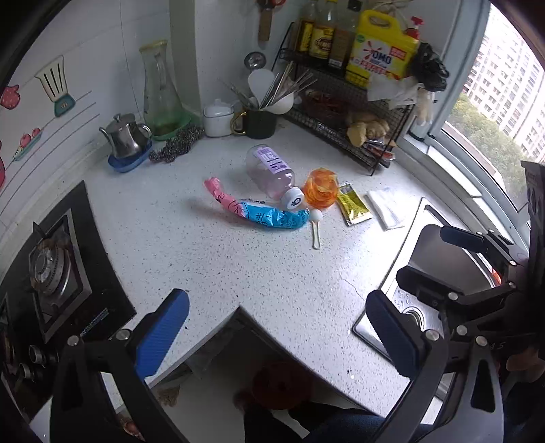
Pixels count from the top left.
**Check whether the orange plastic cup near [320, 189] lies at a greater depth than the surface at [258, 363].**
No

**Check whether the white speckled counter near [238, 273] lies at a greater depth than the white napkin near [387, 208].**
No

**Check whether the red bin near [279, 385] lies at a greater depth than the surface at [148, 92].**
Yes

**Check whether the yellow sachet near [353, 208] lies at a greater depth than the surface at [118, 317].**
Yes

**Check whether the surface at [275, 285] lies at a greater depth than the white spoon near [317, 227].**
No

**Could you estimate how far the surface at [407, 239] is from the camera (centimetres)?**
Somewhere near 37.3cm.

